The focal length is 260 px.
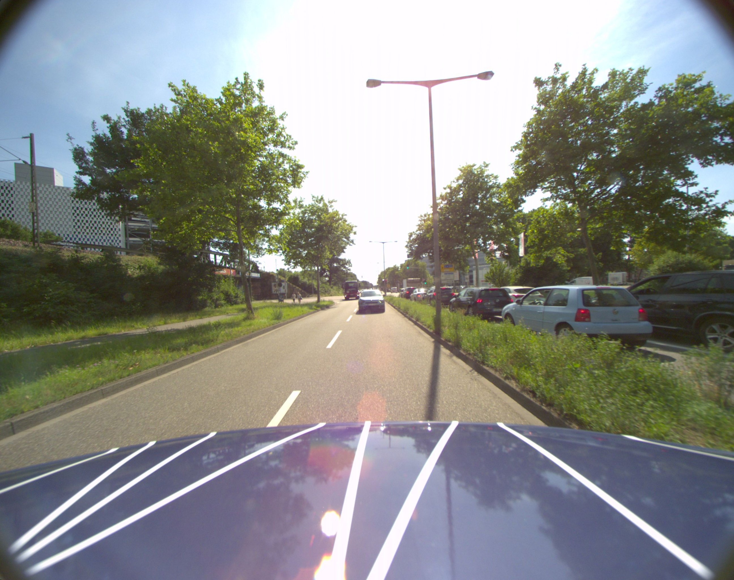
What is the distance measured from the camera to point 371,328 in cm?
1098

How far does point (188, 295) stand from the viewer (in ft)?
79.9

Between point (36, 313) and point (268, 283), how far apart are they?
4859 cm

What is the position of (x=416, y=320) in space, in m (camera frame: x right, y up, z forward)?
(2.02, -1.18, 10.97)

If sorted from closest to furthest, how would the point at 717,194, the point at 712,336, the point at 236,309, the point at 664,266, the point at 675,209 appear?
1. the point at 712,336
2. the point at 717,194
3. the point at 675,209
4. the point at 664,266
5. the point at 236,309

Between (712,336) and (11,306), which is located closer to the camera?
(712,336)

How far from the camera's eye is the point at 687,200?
998cm

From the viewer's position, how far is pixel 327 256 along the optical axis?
33475 mm

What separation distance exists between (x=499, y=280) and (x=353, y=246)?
905 inches

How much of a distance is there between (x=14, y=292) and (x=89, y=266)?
7262 mm

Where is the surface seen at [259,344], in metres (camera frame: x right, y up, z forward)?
(-3.61, -1.71, 8.53)

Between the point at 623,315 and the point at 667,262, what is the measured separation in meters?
18.6

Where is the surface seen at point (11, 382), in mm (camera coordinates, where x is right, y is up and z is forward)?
(-6859, -1711, 4953)

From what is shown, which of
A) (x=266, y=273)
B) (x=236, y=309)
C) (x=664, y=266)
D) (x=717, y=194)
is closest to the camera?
(x=717, y=194)

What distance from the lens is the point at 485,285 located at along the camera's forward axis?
55.2 meters

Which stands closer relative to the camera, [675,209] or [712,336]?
[712,336]

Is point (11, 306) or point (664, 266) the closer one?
point (11, 306)

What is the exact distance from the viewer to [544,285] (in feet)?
94.7

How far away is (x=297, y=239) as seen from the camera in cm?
2687

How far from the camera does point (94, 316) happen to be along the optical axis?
14926mm

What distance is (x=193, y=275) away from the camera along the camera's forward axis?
22.7 metres

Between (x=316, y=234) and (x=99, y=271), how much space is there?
16.6 metres

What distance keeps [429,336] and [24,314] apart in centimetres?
1926
